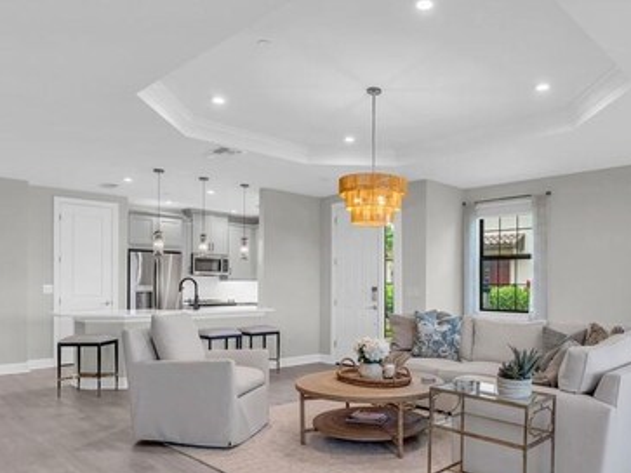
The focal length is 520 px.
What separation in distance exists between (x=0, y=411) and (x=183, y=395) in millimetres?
2424

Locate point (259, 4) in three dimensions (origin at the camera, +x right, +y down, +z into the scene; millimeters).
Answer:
(-253, -1140, 2763)

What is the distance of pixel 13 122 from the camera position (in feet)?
16.1

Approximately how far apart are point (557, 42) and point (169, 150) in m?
3.85

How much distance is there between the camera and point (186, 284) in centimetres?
1019

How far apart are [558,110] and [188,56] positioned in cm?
312

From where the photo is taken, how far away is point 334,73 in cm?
392

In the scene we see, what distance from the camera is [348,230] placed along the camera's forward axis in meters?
7.71

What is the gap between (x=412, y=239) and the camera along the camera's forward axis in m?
6.80

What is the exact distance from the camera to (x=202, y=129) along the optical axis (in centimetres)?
521

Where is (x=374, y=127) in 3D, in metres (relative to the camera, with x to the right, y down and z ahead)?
(0.60, -1.04, 5.12)

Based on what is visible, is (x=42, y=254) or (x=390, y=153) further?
(x=42, y=254)

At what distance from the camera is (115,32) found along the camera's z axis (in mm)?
3174

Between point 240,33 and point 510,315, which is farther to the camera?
point 510,315

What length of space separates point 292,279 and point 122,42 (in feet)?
16.0

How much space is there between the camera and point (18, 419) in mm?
4858

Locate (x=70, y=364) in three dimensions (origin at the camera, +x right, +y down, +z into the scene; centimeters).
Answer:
(-314, 170, 711)

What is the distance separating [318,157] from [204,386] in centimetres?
317

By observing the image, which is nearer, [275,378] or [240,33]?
[240,33]

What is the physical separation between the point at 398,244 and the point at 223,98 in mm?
3315

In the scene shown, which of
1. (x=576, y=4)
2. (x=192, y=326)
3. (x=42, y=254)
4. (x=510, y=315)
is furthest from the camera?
(x=42, y=254)

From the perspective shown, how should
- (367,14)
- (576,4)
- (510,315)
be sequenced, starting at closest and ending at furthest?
(576,4)
(367,14)
(510,315)

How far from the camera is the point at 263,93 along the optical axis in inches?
173
